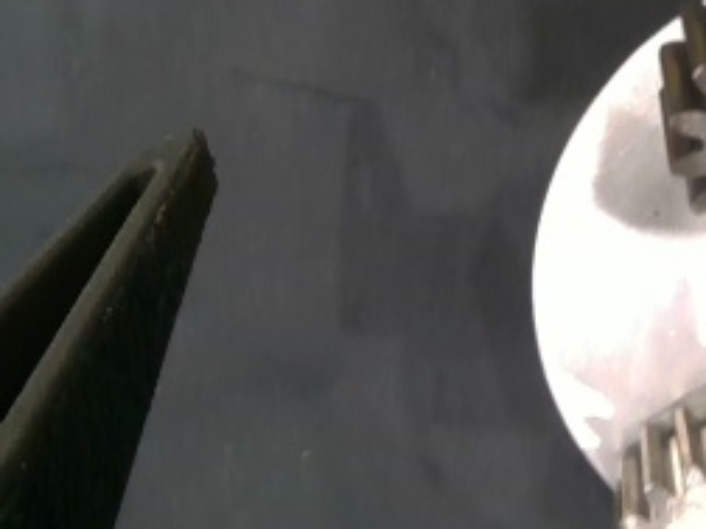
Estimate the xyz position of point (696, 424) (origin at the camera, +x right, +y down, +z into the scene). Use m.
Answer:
(0.071, 0.033, 0.183)

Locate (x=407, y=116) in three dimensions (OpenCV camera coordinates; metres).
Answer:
(0.012, -0.032, 0.194)

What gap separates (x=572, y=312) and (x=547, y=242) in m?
0.02

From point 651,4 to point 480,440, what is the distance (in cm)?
10.4

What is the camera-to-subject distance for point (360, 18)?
0.19m

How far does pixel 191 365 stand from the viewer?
22.5 cm

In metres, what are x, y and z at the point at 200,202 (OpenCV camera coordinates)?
(-0.020, -0.008, 0.125)

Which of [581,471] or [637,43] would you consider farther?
[581,471]

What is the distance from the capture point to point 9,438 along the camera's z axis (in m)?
0.08

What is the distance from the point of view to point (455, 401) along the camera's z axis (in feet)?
0.69

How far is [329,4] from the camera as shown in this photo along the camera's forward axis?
192 mm

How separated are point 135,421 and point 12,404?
21 mm

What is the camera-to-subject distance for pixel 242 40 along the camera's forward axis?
200mm

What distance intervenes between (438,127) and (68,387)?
0.12 m

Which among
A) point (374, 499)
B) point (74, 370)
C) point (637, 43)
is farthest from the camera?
point (374, 499)

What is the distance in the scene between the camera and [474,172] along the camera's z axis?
193 mm

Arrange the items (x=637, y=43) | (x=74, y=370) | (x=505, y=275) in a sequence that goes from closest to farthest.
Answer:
(x=74, y=370) → (x=637, y=43) → (x=505, y=275)

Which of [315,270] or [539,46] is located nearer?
[539,46]

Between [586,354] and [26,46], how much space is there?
142 millimetres

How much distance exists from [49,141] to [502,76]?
0.10m

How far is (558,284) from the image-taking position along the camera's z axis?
0.614 ft

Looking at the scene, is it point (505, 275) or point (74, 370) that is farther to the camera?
point (505, 275)

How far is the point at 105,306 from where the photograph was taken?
0.314 feet
